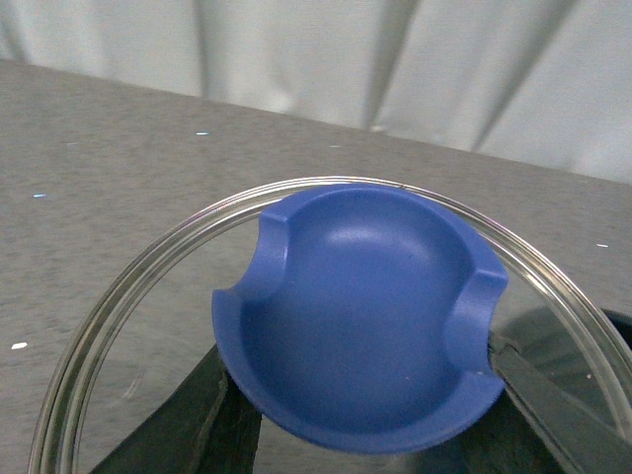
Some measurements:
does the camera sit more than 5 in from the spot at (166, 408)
No.
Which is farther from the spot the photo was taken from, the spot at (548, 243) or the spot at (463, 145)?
The spot at (463, 145).
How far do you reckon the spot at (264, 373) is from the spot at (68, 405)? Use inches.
3 in.
